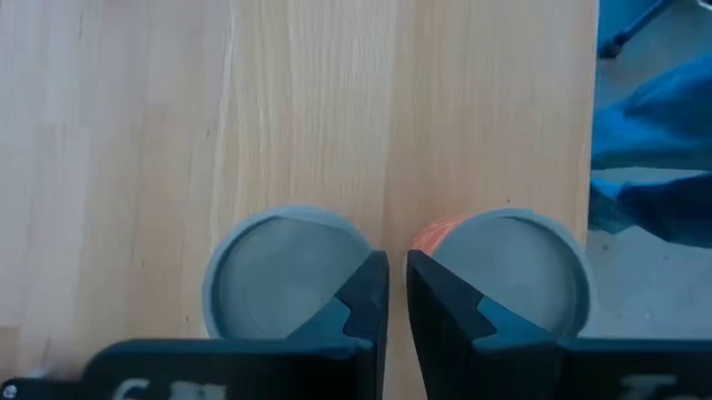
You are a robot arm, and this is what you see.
Operator: Is the x-value of the grey-topped can seen at (279, 272) larger than that of the orange-labelled can seen at (517, 261) in the image?
Options: yes | no
Robot: no
Operator: If a divider were set up midway between the orange-labelled can seen at (517, 261) and the grey-topped can seen at (279, 272), which compartment would the grey-topped can seen at (279, 272) end up in, from the camera's view: right or left?
Options: right | left
Robot: left
